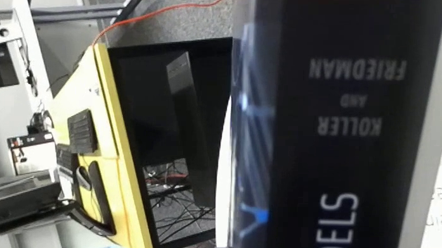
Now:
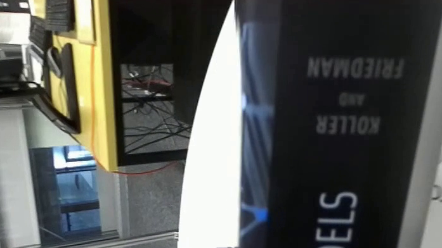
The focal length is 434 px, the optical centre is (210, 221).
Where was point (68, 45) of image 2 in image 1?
[94, 162]
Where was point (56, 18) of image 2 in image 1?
[80, 142]
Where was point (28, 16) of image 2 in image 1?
[53, 144]
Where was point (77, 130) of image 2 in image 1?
[113, 232]
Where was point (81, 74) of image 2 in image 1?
[110, 185]
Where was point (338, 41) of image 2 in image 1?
on the gripper
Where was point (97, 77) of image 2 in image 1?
[124, 184]
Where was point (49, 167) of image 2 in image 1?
out of view
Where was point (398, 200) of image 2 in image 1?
on the gripper
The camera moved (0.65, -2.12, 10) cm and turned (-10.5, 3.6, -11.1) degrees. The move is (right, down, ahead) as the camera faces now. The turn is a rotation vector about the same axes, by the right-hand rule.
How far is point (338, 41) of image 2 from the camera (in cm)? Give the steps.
In image 1: it moves with the camera, so can't triangulate
Depth ≈ 9.3 cm
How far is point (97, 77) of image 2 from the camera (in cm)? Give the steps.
In image 1: (124, 184)
Lens distortion: small
Corrected for the turn = (124, 184) rotated by (10.5, -3.6, 11.1) degrees = (109, 81)
Shift in x = 109 - 97 = 12 px
Pixels from centre = 109 - 210 = -101 px
Depth = (focal length · move right - pixels from centre · move ahead) / shift = (434 · 0.65 - (-101) · 10) / 12 = (282.1 - (-1010)) / 12 = 1292.1 / 12 = 107.7 cm
